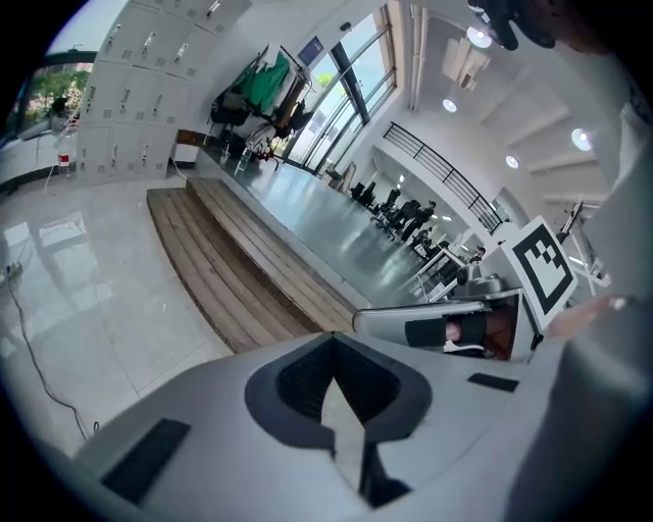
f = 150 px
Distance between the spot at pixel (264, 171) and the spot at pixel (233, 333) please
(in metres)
Around 2.197 metres.
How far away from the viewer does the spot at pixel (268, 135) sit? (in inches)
Approximately 70.1 inches.
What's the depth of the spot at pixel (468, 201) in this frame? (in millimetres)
4919 millimetres, roughly.
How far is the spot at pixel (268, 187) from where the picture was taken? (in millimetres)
Maybe 1604 millimetres.
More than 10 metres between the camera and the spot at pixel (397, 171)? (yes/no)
no
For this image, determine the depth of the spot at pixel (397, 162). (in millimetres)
Close to 5708 millimetres.
